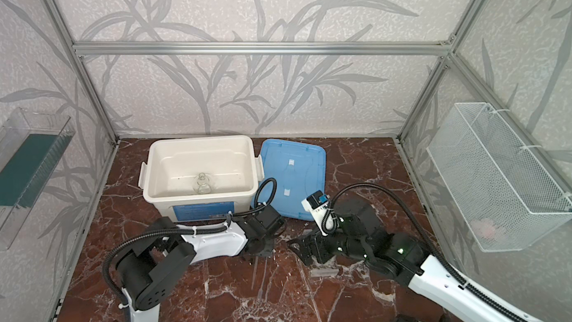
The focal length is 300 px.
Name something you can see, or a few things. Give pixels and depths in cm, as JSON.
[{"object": "white plastic storage bin", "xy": [183, 178], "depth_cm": 109.8}, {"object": "clear plastic test tube rack", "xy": [325, 269], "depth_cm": 86.4}, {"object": "blue plastic bin lid", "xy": [267, 194], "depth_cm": 105.1}, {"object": "aluminium frame rail", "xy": [79, 48], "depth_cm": 95.5}]
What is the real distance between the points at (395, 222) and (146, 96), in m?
0.97
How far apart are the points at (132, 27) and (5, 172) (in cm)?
53.8
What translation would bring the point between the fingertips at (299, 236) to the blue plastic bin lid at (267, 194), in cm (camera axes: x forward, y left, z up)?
29.5, 6.0, 7.3
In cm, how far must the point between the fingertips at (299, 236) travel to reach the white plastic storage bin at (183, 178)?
50.9
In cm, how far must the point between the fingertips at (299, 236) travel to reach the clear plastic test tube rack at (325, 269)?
18.7
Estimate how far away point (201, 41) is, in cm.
97.0
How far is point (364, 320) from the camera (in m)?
0.81
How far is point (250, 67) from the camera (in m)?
1.04
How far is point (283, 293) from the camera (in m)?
0.85
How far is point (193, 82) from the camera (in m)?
1.09
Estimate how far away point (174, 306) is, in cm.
82.8
